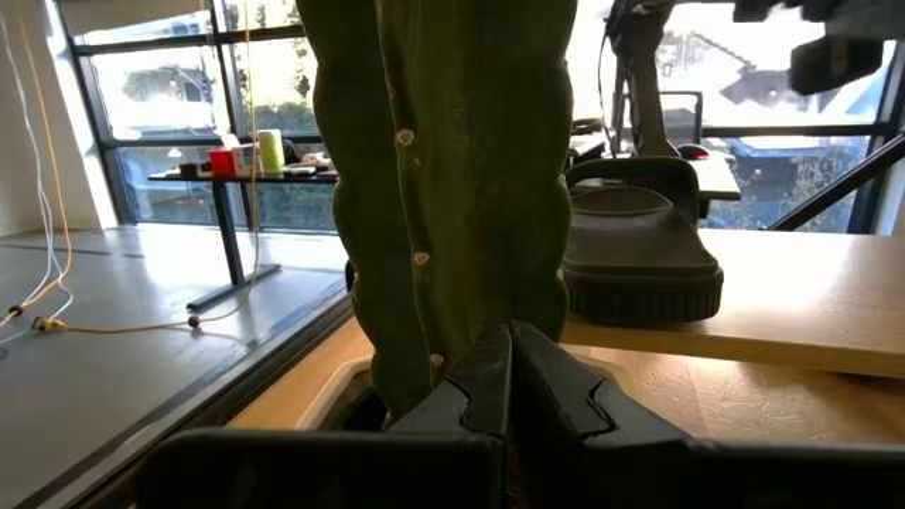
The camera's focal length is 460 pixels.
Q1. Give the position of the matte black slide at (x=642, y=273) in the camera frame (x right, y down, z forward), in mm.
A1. (87, 7, 212)

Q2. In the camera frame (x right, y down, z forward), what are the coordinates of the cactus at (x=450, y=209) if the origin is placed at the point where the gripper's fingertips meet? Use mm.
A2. (-12, -31, -3)

